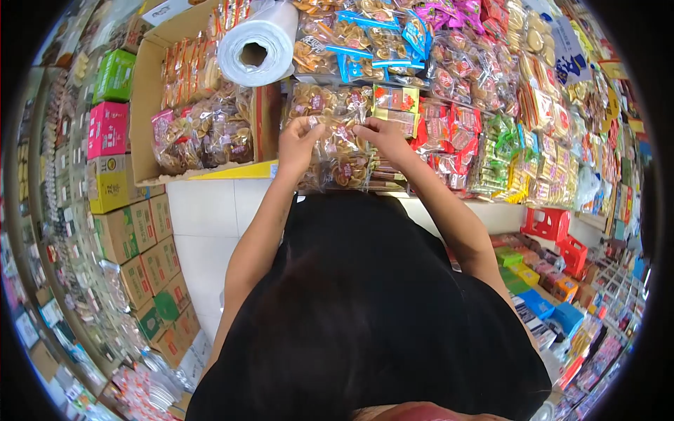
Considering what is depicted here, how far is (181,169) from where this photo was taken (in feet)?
1.45

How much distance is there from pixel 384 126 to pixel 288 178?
0.19 meters

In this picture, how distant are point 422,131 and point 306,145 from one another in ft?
0.88

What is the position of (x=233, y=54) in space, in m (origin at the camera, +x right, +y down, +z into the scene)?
(-0.104, -0.178, 0.170)

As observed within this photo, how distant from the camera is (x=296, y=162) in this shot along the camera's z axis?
34.2 cm

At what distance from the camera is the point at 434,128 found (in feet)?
1.34

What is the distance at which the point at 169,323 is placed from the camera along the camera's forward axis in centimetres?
123.4

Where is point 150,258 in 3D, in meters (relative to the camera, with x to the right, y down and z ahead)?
(-1.255, 0.299, 1.111)

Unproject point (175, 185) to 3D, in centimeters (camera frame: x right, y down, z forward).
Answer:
(-116.3, -23.4, 133.2)

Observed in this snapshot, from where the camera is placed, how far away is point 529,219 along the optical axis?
136.1 cm

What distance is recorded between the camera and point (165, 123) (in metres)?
0.43

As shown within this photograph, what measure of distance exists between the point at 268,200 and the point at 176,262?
166.5cm

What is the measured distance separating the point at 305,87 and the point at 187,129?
29.7 centimetres

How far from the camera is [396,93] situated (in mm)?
389

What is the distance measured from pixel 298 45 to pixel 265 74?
0.19 m

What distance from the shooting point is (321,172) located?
466 mm

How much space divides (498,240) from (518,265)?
1.315 ft

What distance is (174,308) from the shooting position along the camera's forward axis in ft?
4.39
